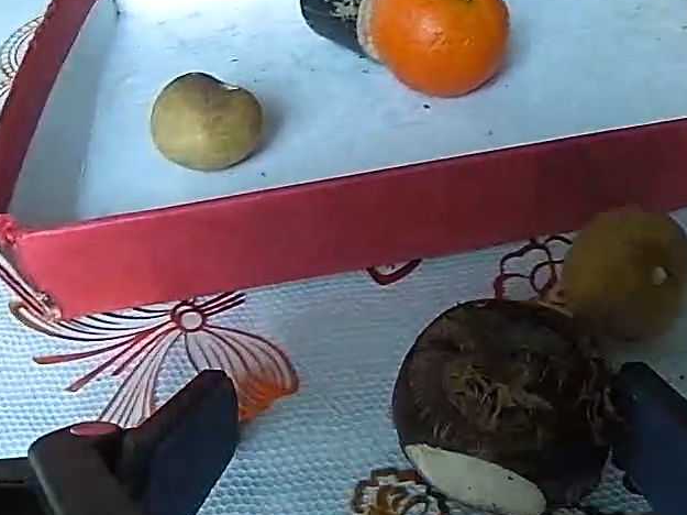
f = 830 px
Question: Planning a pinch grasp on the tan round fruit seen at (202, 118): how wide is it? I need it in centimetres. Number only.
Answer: 3.2

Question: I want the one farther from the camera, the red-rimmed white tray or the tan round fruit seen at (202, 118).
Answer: red-rimmed white tray

